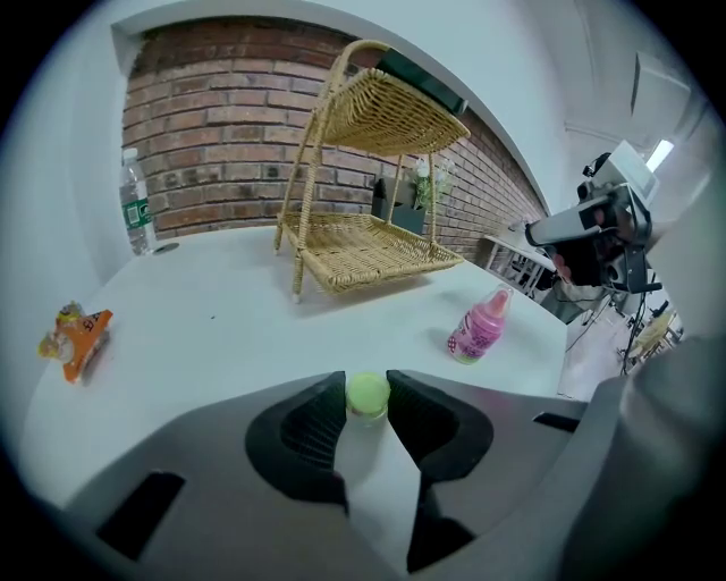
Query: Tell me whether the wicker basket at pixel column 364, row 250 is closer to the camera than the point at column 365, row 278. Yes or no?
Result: No
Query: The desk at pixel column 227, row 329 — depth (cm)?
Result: It's roughly 13.5 cm from the lens.
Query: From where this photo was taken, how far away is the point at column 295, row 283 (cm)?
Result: Somewhere near 17.5 cm.
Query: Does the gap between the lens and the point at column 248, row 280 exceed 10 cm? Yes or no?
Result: Yes
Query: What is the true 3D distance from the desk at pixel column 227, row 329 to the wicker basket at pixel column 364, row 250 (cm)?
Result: approx 23.0 cm
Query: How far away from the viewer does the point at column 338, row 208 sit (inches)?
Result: About 23.8 in.
